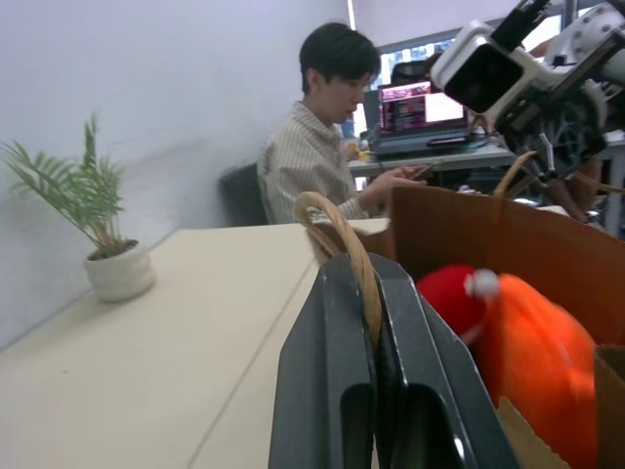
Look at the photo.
1. Point (560, 368) nearer to the lens than the person located at (313, 147)?
Yes
2. Point (105, 276) nearer to the lens than point (501, 301)?
No
3. Point (336, 124) nearer to the lens than point (234, 409)?
No
